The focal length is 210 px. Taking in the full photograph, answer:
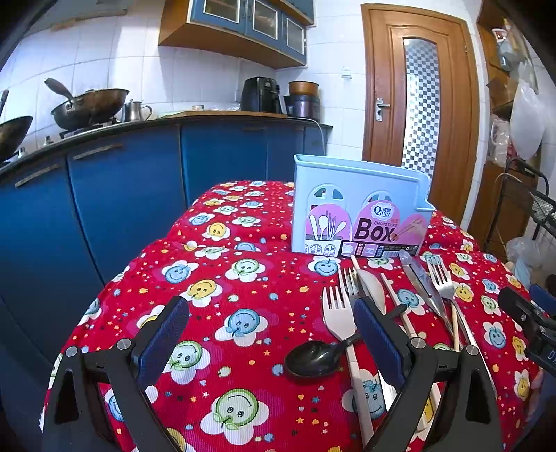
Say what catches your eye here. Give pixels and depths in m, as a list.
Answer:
- steel fork (443,278): 0.182 m
- black spoon (315,358): 0.123 m
- red smiley tablecloth (243,306): 0.179 m
- cream fork (335,313): 0.170 m
- steel knife (422,285): 0.190 m

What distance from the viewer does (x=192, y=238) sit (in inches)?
11.42

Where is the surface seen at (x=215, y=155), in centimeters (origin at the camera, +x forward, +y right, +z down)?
(74.8, -21.7, -31.3)

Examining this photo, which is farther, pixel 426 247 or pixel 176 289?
pixel 426 247

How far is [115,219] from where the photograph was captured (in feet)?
1.670

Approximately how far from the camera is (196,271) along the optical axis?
0.217 metres

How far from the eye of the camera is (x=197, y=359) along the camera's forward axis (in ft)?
0.419

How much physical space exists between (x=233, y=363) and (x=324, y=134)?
165.2 centimetres

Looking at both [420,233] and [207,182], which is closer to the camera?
[420,233]

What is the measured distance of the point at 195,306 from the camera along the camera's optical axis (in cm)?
17.3

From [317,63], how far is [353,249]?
1.747 m

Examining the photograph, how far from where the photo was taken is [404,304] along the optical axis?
15.8cm

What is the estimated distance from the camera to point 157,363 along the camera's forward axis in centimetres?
6.7

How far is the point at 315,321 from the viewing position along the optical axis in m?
0.164

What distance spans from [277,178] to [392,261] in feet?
3.194

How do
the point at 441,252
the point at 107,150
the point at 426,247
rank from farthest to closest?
the point at 107,150 > the point at 426,247 > the point at 441,252

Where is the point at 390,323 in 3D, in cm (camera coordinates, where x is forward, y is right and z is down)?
(7.8, 5.1, 3.7)

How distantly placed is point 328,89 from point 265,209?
152.1cm
